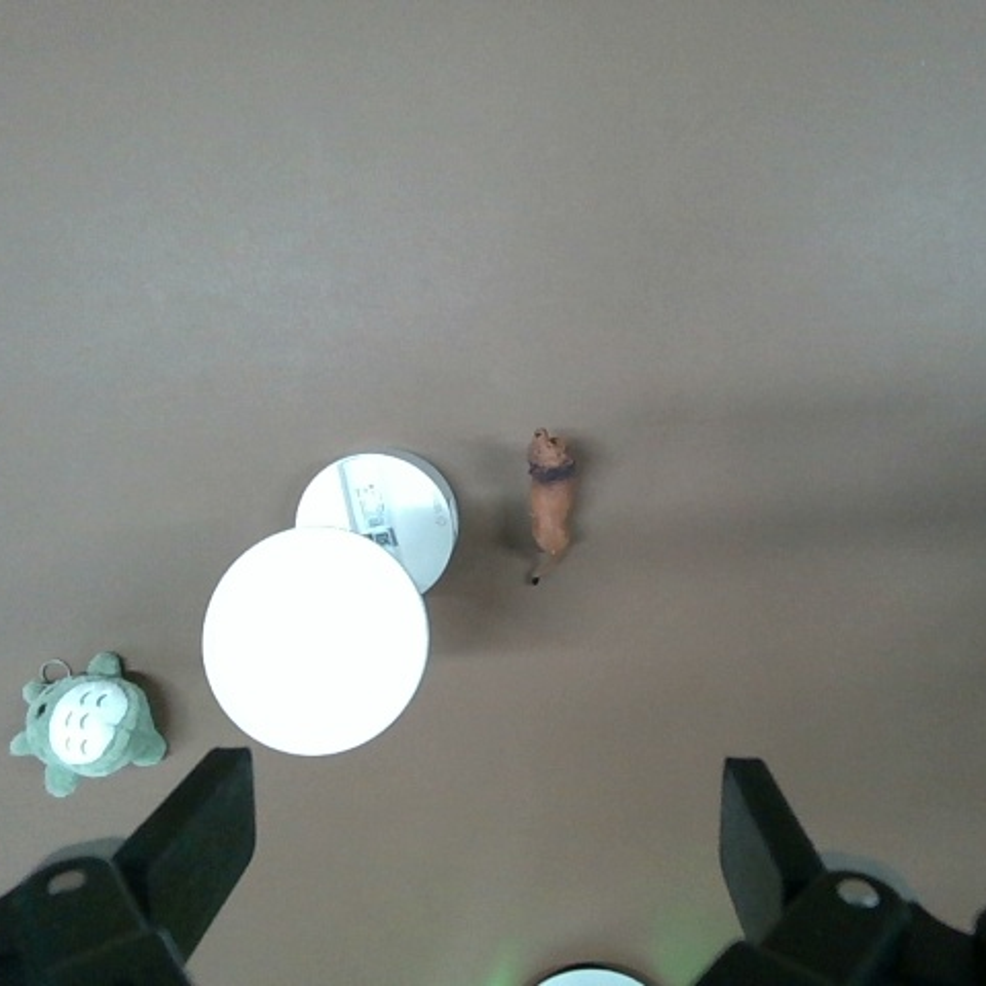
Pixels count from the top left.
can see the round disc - Yep
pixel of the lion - column 549, row 504
